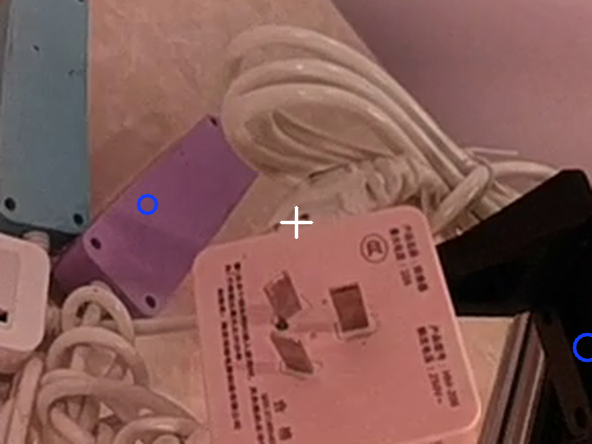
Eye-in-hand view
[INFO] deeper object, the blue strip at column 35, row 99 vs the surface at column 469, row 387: The blue strip at column 35, row 99.
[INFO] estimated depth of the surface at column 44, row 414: 284 mm.
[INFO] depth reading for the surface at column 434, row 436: 147 mm.
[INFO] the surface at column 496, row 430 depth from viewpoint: 550 mm.
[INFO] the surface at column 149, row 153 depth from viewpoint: 436 mm.
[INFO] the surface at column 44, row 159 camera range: 341 mm.
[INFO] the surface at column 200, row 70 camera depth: 502 mm.
